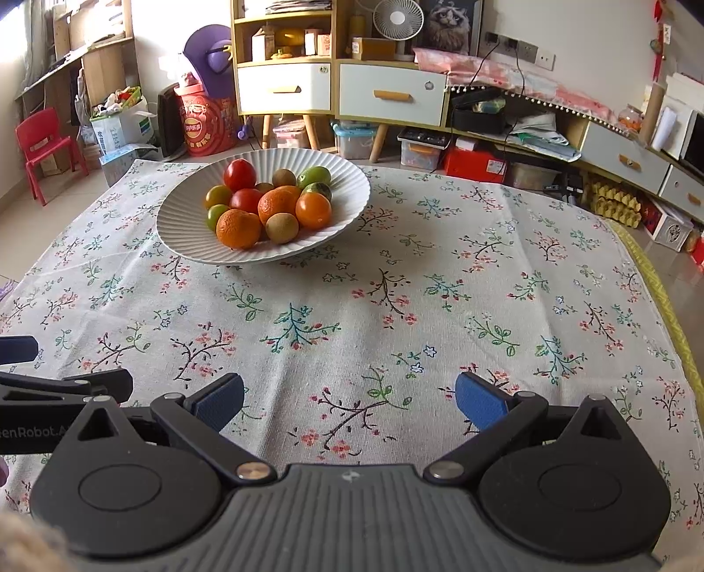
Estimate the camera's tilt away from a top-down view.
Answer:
45°
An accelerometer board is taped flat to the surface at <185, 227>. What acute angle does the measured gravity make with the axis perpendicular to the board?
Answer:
28°
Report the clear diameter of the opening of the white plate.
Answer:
19.4 cm
